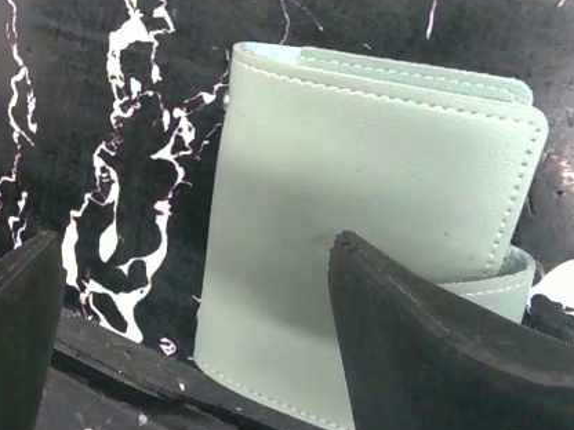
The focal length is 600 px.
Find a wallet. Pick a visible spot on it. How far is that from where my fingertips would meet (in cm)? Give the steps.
Where the fingertips would meet: pixel (195, 244), depth ≈ 14.9 cm
Wallet: pixel (382, 148), depth ≈ 14.7 cm
Ahead = object depth - fingertip depth = 14.7 - 14.9 = -0.2 cm
Right of the fingertips ≈ 4.6 cm
Down from the fingertips ≈ -2.4 cm
Total distance = √(ahead² + right² + down²) = √((-0.2)² + 4.6² + (-2.4)²) = 5.2 cm
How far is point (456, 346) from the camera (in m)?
0.08
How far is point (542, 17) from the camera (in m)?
0.14
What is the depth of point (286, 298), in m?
0.17
